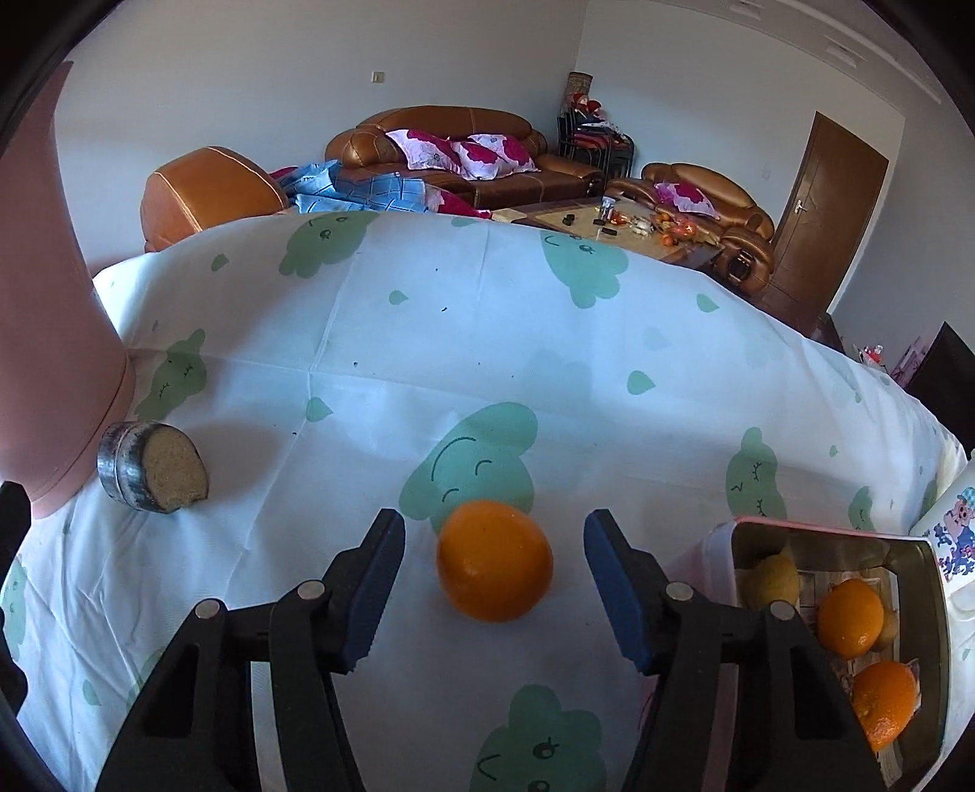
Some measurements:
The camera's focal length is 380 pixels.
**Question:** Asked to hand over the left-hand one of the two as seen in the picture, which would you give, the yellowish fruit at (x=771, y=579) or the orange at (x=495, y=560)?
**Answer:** the orange

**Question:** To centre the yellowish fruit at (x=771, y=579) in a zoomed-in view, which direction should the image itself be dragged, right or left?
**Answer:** left

